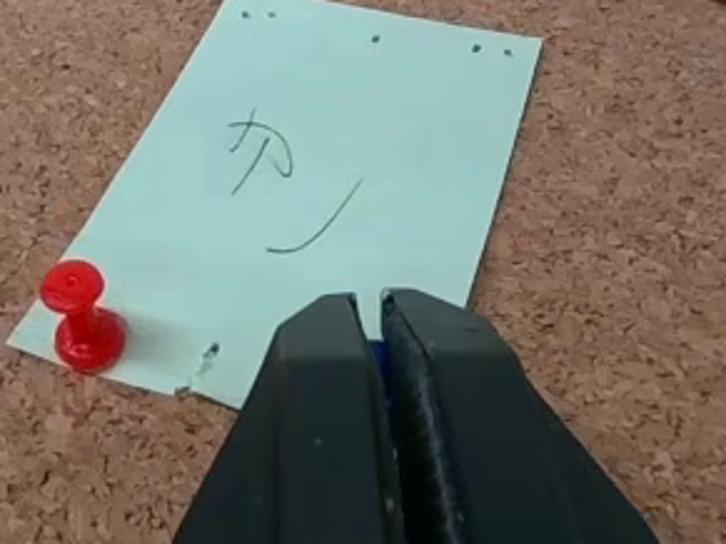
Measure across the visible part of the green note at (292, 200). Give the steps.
Actual size ≈ 5.1 cm
Edges: (130, 154), (483, 254)
Size in pixels = √((483 − 130)² + (254 − 154)²) = 367 px
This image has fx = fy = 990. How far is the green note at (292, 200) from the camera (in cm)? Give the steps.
Distance from the camera = focal length × actual size ÷ size in pixels = 990 × 5.1 ÷ 367 = 13.8 cm
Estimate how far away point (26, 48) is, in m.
0.155
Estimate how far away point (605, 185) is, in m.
0.132
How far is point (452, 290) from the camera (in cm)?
12.1
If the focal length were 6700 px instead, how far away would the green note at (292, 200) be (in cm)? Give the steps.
Distance from the camera = focal length × actual size ÷ size in pixels = 6700 × 5.1 ÷ 367 = 93.1 cm
